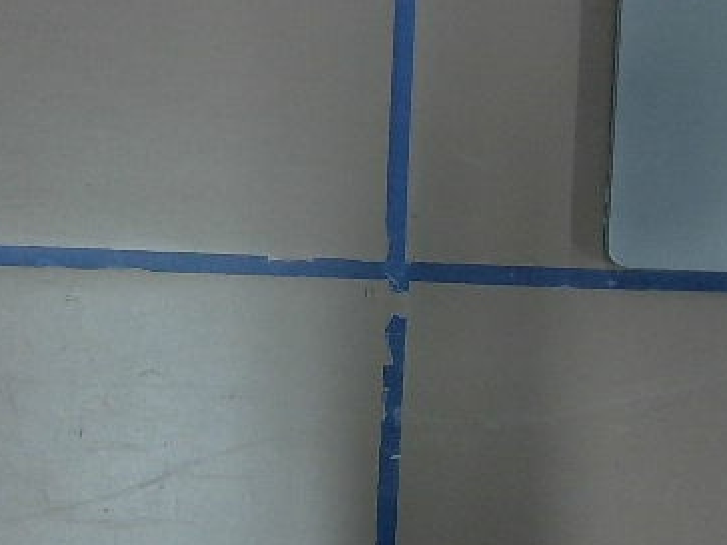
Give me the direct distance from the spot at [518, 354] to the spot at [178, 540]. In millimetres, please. ~190 mm.
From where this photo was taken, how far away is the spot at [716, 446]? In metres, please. ~0.463 m.
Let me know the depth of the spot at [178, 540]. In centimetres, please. ~45.5 cm.
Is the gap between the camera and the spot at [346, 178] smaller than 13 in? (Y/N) N.
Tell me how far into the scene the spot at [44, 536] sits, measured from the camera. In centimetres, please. ~45.2 cm.
